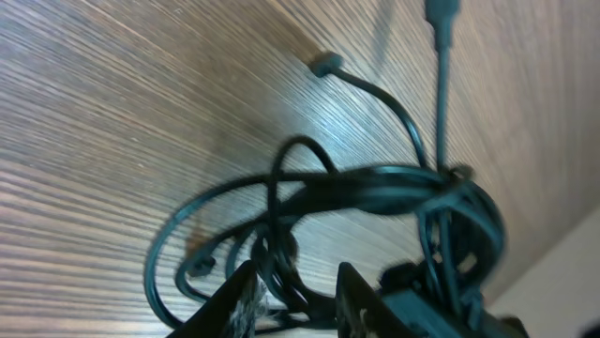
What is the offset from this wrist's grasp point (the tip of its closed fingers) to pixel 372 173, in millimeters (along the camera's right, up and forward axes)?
(25, 33, 5)

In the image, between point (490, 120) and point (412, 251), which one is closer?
point (490, 120)

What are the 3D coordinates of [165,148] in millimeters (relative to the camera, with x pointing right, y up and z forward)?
(-69, 11, 156)

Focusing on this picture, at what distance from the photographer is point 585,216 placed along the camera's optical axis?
2.175 feet

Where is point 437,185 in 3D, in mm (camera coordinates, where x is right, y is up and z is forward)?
(46, -5, 101)

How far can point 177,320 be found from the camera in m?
0.229

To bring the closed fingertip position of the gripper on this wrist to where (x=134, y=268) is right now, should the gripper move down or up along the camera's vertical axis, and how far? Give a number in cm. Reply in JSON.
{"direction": "down", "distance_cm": 2.7}

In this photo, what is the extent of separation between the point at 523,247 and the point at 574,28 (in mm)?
452

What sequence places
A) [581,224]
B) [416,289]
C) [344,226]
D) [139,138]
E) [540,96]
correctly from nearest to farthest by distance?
[416,289]
[139,138]
[344,226]
[540,96]
[581,224]

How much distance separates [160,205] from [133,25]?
0.307ft

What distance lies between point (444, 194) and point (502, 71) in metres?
0.211

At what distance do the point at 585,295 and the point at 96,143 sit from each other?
2.965 feet

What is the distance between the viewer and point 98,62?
12.4cm

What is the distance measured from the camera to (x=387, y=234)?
30.8 cm

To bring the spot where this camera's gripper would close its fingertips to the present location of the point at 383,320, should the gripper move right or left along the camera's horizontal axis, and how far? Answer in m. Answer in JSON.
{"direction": "right", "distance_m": 0.018}

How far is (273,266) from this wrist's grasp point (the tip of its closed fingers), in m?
0.026

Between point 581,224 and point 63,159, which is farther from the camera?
point 581,224

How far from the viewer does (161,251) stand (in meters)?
0.190

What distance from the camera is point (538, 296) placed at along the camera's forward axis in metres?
0.692

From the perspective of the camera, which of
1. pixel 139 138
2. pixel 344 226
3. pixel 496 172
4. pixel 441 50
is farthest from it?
pixel 496 172

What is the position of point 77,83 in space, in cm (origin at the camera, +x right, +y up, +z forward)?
(-9.2, 3.6, 12.4)

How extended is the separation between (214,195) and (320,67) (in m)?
0.098

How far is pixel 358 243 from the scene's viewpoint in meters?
0.291

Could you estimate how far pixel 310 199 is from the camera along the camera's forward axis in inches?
4.20

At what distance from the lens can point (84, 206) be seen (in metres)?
0.153

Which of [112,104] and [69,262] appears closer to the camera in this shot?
[112,104]
